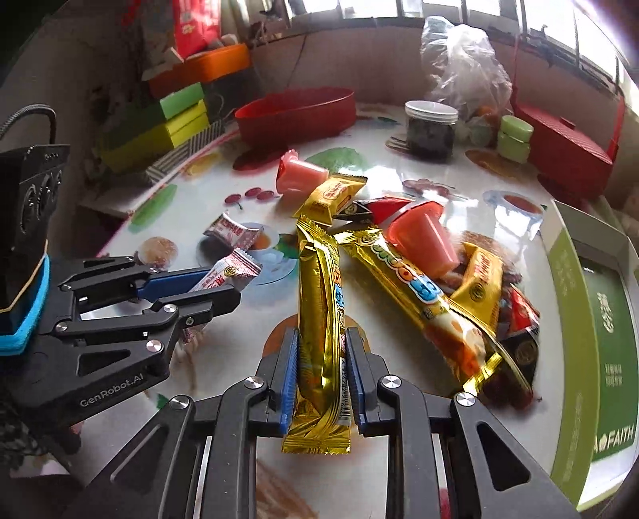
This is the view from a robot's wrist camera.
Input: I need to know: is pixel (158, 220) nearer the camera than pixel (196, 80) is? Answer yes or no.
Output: yes
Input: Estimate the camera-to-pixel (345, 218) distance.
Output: about 19.6cm
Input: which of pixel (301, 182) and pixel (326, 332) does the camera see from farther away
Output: pixel (301, 182)
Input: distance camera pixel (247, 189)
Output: about 27.0cm
